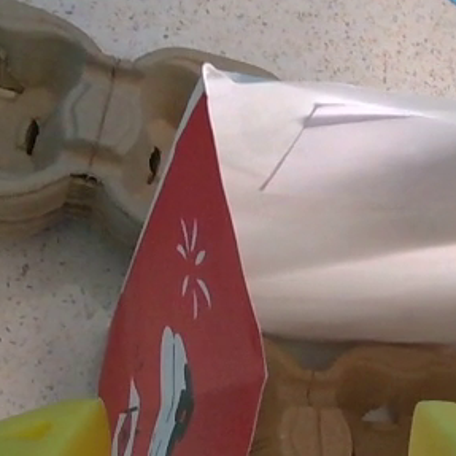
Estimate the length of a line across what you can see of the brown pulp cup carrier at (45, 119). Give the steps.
Real size ≈ 10.7 cm
Endpoints: (13, 236), (72, 26)
Size in the image = √((72 − 13)² + (236 − 26)²) = 218 px
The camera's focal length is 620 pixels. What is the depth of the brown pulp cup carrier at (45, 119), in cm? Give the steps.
Depth = focal length × real size ÷ size in the image = 620 × 10.7 ÷ 218 = 30.4 cm
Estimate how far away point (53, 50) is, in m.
0.306
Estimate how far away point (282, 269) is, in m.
0.223
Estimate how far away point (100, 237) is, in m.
0.366
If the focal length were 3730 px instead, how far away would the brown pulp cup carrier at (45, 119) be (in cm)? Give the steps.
Depth = focal length × real size ÷ size in the image = 3730 × 10.7 ÷ 218 = 183.1 cm
